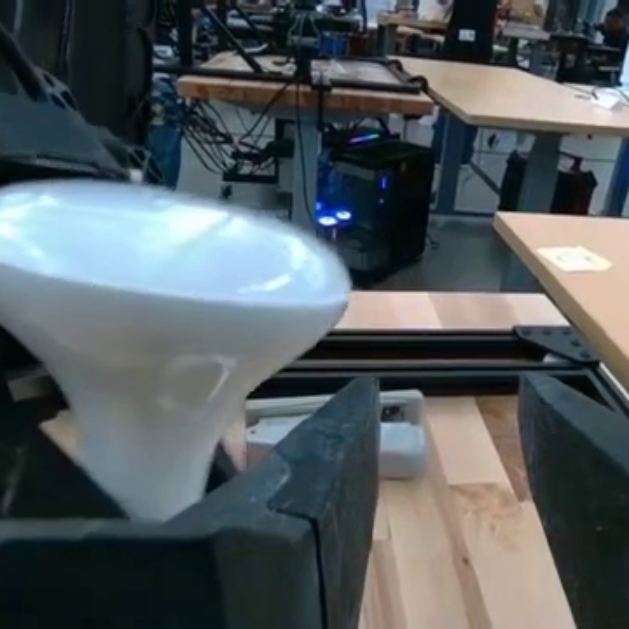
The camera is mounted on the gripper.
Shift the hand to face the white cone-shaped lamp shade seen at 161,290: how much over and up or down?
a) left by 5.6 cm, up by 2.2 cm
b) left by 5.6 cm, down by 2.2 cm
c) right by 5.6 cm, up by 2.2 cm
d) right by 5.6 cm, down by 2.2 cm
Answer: a
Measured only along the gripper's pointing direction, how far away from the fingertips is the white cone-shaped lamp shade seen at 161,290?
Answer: 0.8 cm.
